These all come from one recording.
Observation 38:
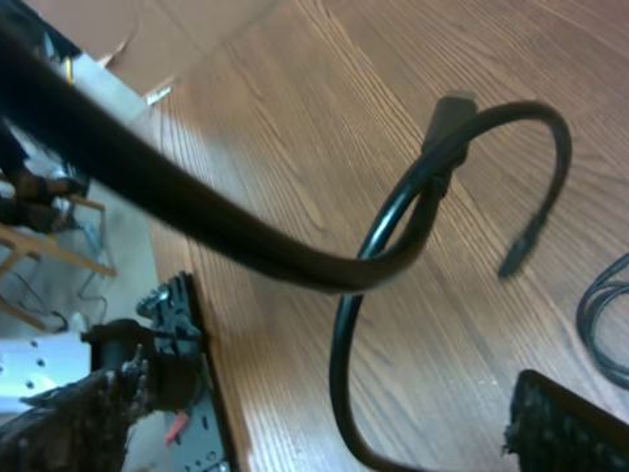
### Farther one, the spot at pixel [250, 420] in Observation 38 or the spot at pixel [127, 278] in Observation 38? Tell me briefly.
The spot at pixel [127, 278] in Observation 38 lies farther out.

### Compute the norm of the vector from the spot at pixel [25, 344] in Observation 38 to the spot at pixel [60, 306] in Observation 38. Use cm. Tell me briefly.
They're about 205.7 centimetres apart.

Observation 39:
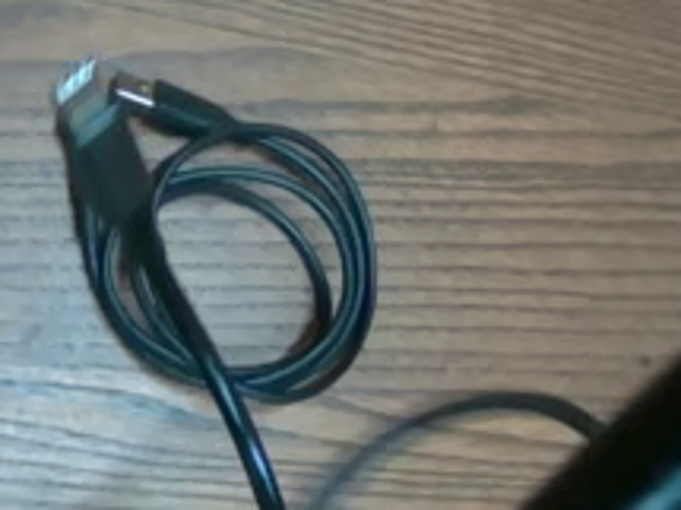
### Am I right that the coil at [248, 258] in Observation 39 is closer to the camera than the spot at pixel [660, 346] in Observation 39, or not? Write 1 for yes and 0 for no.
1

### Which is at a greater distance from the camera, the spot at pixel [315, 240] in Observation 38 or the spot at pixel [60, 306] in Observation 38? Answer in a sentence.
The spot at pixel [60, 306] in Observation 38 is the farther one.

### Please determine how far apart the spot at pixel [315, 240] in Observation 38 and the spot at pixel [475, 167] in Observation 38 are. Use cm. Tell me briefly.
About 20.6 centimetres, straight-line.

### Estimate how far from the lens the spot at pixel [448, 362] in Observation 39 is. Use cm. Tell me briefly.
Its depth is about 36.9 centimetres.

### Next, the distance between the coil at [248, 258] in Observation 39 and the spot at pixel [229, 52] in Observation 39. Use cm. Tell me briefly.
Close to 7.2 centimetres.

